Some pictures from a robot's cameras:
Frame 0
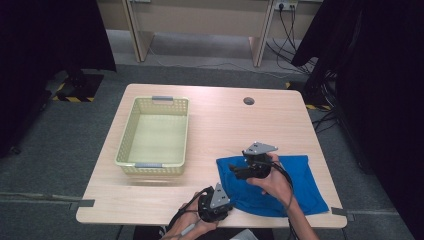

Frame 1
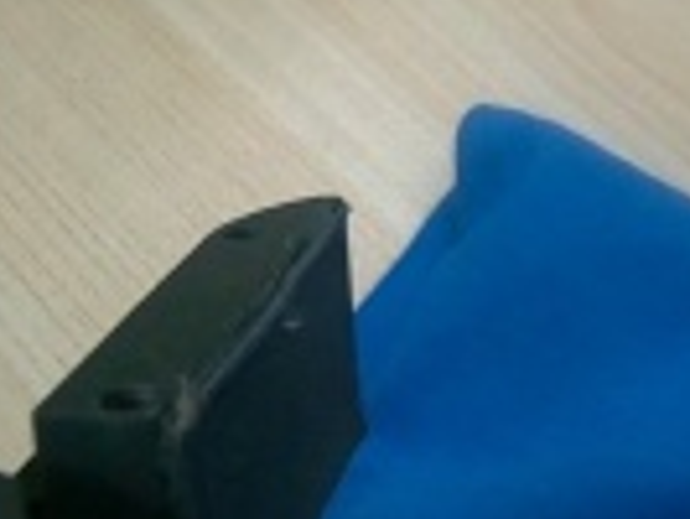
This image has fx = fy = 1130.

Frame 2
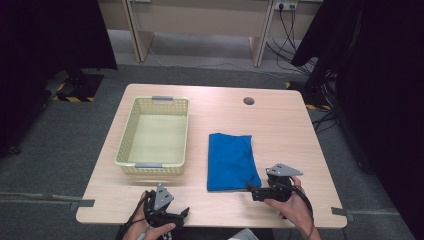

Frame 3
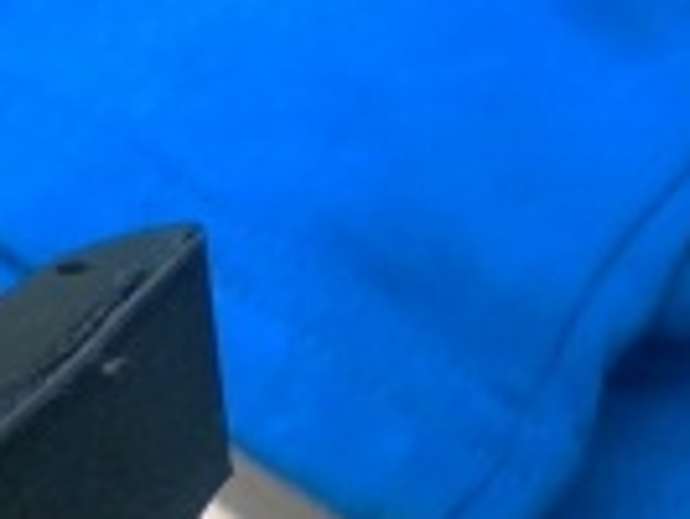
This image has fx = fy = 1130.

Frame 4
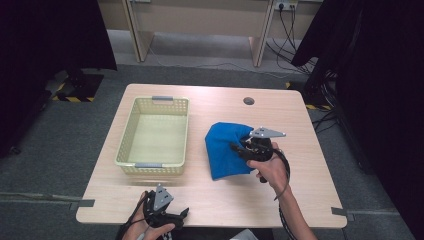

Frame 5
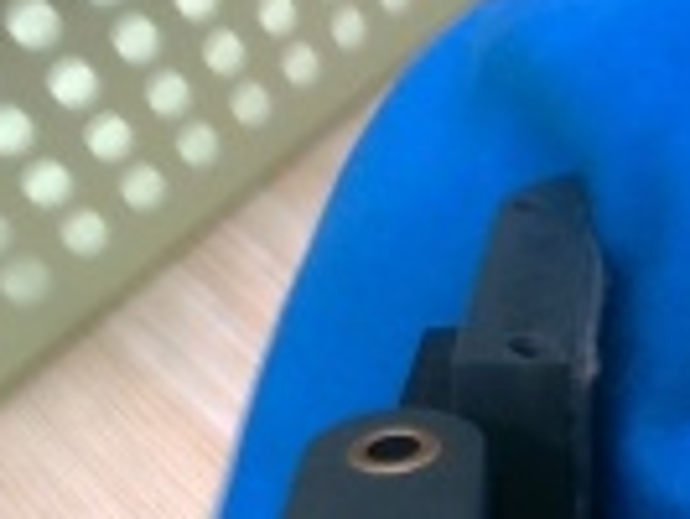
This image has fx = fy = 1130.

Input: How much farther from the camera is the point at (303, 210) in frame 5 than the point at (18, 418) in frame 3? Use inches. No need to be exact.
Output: 8 inches.
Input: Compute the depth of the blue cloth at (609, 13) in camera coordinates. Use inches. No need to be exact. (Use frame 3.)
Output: 5 inches.
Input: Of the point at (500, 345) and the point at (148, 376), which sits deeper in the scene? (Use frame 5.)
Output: The point at (148, 376).
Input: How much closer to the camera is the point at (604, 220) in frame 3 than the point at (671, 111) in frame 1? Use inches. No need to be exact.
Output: 2 inches.
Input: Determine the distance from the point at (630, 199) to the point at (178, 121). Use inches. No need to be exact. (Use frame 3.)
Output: 2 inches.
